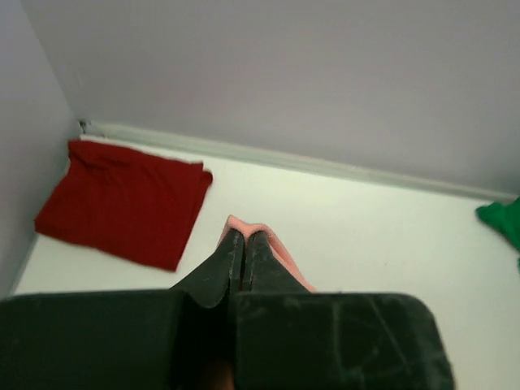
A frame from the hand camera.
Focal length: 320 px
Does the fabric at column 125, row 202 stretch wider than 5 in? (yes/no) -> Yes.
